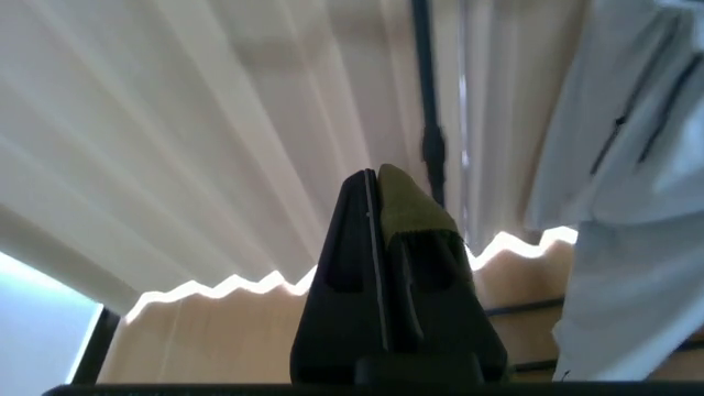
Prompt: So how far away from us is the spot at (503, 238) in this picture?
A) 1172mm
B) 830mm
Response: A

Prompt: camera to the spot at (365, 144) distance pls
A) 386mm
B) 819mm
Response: B

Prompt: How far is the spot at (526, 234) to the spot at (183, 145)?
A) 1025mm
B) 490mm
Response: A

